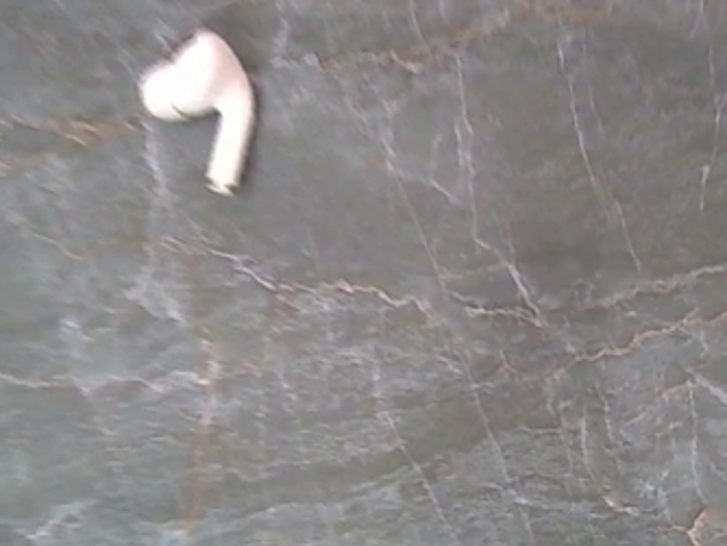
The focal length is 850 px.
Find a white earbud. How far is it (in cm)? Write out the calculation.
Location: (201, 81)
Opposite edges: (172, 59), (247, 149)
Size in the image = √((247 - 172)² + (149 - 59)²) = 117 px
Physical size ≈ 2.4 cm
Distance from the camera = focal length · physical size / size in the image = 850 · 2.4 / 117 = 17.4 cm
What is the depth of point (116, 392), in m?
0.19
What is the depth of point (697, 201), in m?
0.17
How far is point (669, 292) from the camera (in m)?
0.17
